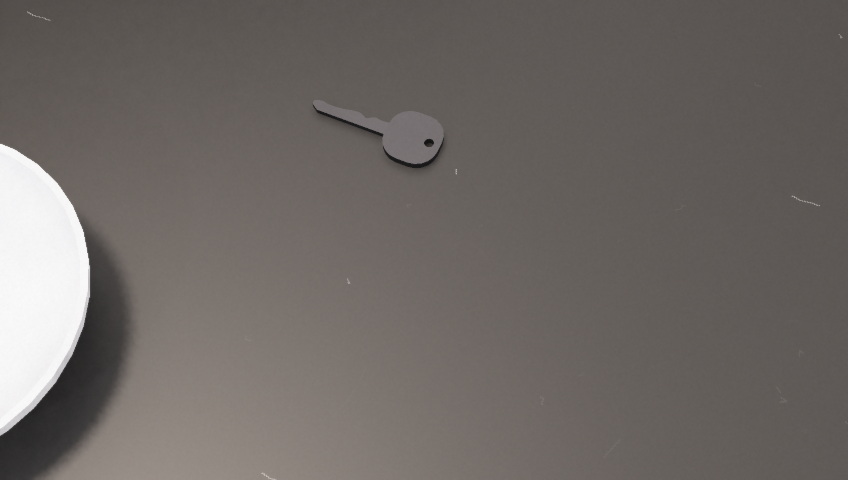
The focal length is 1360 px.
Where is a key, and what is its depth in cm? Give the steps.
Pixel: (396, 133)
Endpoints: (313, 106), (440, 148)
Size in pixels = √((440 − 313)² + (148 − 106)²) = 134 px
Actual size ≈ 5.6 cm
Distance from the camera = focal length × actual size / size in pixels = 1360 × 5.6 / 134 = 56.8 cm
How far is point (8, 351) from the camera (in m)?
0.514
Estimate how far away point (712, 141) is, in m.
0.554
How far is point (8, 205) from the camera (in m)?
0.529
